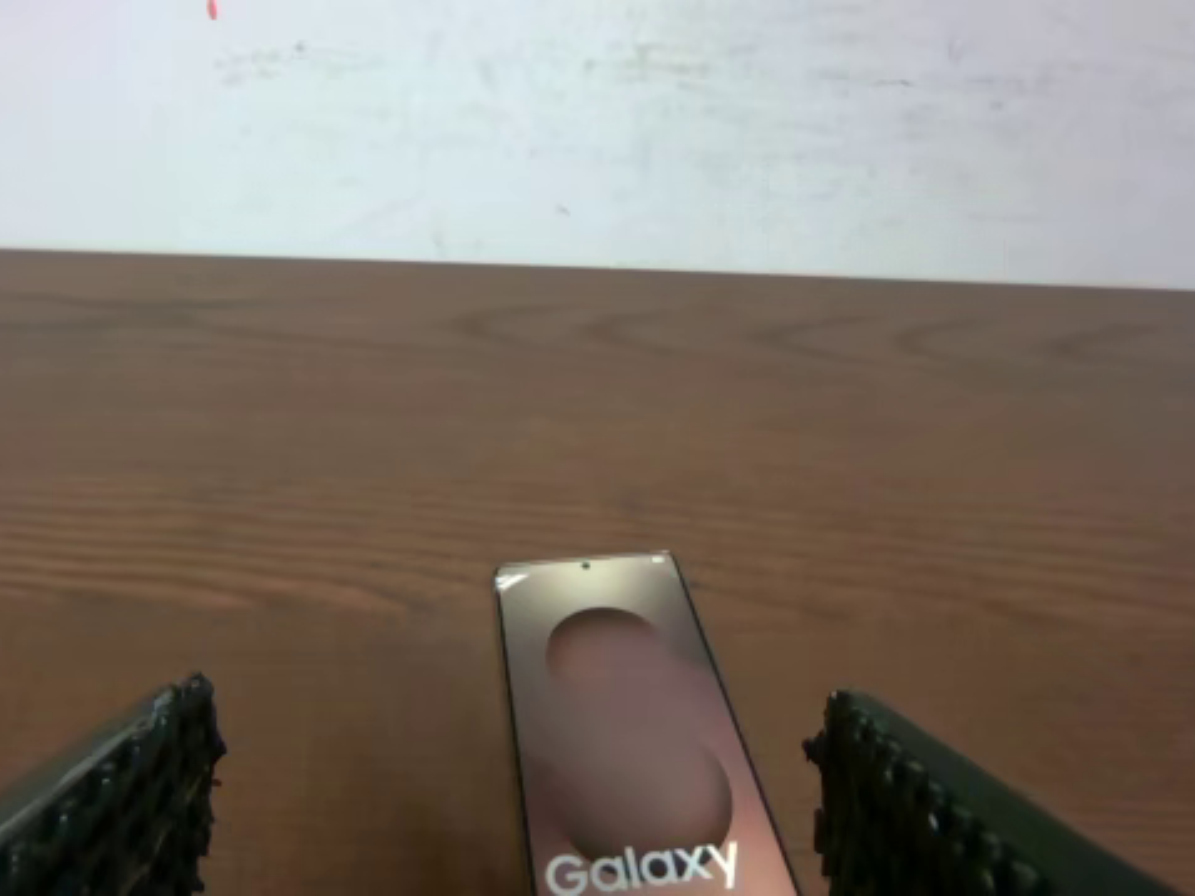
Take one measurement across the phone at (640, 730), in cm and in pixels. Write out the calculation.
Real span ≈ 7.5 cm
Edge pixels: (516, 745), (734, 719)
Span in the image = √((734 − 516)² + (745 − 719)²) = 220 px
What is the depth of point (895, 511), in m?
0.388
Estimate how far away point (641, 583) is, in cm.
32.6
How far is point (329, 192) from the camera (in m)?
0.566
